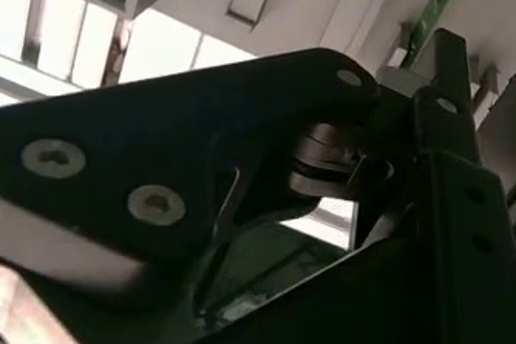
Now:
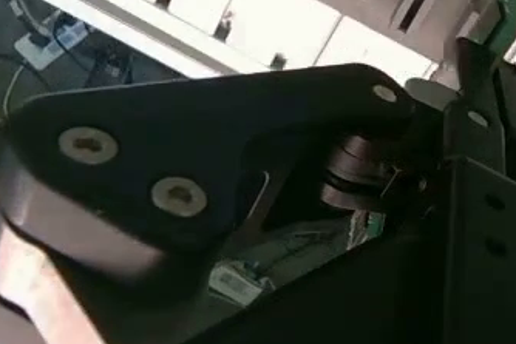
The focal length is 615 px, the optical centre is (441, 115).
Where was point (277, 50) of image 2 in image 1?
hidden
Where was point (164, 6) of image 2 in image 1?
hidden
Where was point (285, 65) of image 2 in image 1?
hidden
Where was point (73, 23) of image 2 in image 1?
hidden
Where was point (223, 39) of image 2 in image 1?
hidden
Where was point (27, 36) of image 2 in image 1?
hidden
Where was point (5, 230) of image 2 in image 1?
on the gripper
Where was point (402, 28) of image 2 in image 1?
hidden
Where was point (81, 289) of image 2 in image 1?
on the gripper
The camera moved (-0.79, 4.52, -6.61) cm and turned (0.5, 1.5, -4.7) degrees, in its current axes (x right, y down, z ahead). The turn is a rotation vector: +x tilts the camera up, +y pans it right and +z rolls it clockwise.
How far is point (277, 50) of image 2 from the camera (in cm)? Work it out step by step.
Same point in image 1: hidden, so can't triangulate
Depth by eye ≈ 39.1 cm
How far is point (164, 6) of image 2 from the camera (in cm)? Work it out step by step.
Same point in image 1: hidden, so can't triangulate
Depth by eye ≈ 38.2 cm
